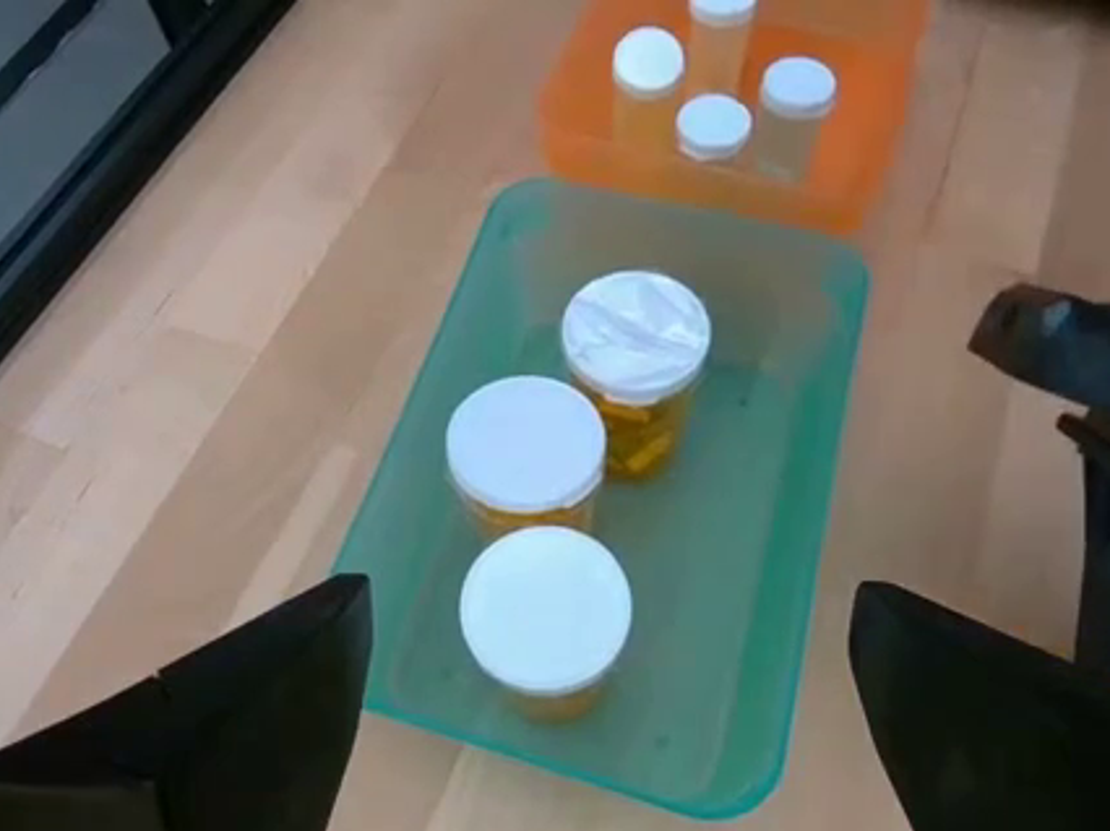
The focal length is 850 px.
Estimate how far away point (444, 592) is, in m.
0.296
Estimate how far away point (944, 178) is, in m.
0.373
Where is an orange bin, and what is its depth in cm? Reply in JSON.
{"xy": [665, 173], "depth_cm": 30.3}
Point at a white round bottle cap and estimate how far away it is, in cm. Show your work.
Location: (525, 428)
Opposite edges: (446, 444), (603, 444)
Span in pixels = 603 - 446 = 157 px
Actual span ≈ 4.4 cm
Distance from the camera = focal length × actual span / span in pixels = 850 × 4.4 / 157 = 23.8 cm
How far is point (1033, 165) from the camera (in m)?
0.375
